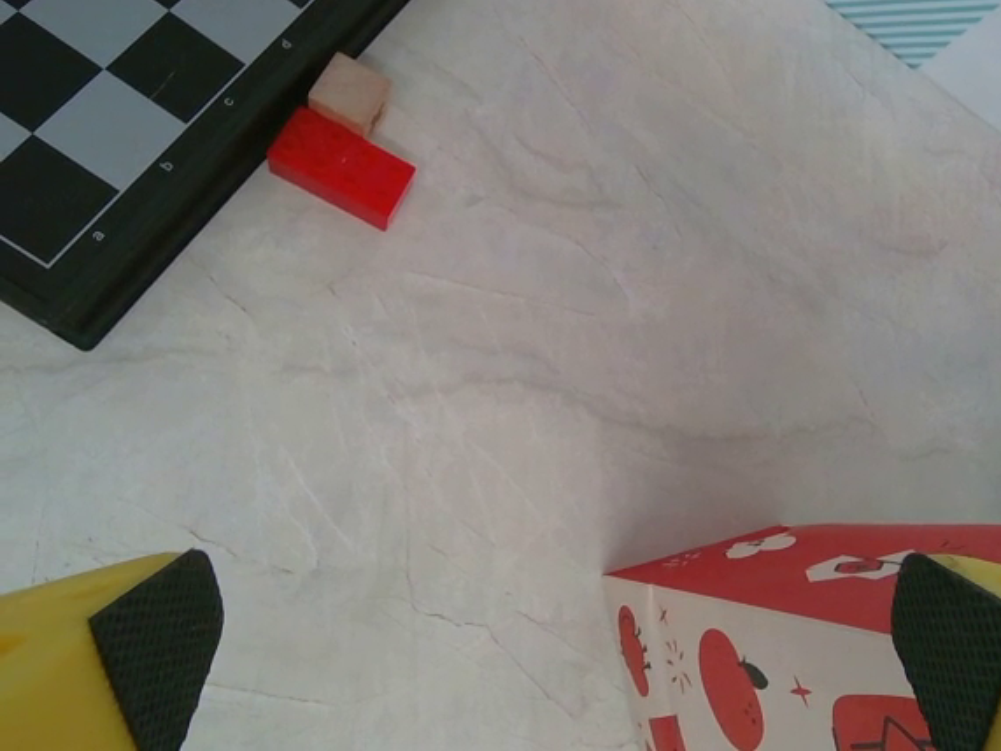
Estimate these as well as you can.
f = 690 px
> Say the depth of the small wooden block seen at (347, 93). I need it in millimetres. Write numbers in words.
Three hundred thirty-one millimetres
> how far the red block seen at (325, 158) from the chessboard seen at (165, 35)
I need it in millimetres. Write numbers in words.
Eighty-three millimetres
> What length does the red block seen at (325, 158) have? I need it in millimetres. Write numbers in words.
Sixty-three millimetres
> How wide do my fingers need to spread to hold the red block seen at (325, 158)? I need it in millimetres. Write numbers in words.
Thirty-five millimetres
> For my lab report, what is the width of the small wooden block seen at (347, 93)? I need it in millimetres. Write numbers in words.
Thirty-three millimetres
